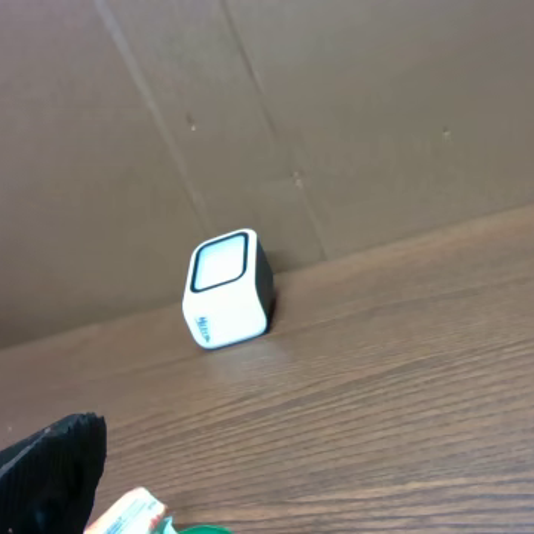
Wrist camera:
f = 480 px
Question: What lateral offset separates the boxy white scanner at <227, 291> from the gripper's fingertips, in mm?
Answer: 115 millimeters left

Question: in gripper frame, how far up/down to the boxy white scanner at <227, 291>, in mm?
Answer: 172 millimeters down

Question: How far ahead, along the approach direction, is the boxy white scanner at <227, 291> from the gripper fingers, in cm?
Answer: 39.2 centimeters

